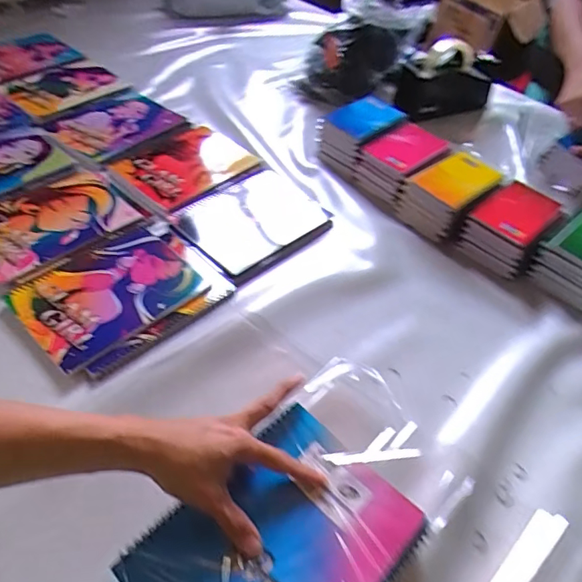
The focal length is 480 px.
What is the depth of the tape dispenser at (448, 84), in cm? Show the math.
Edges: (397, 81), (491, 81)
True size ≈ 18.4 cm
Size in the image = 491 - 397 = 94 px
Depth = focal length · true size / size in the image = 480 · 18.4 / 94 = 94.0 cm
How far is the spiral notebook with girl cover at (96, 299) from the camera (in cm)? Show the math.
Edges: (32, 338), (172, 249)
True size ≈ 20.5 cm
Size in the image = √((172 - 32)² + (338 - 249)²) = 166 px
Depth = focal length · true size / size in the image = 480 · 20.5 / 166 = 59.3 cm
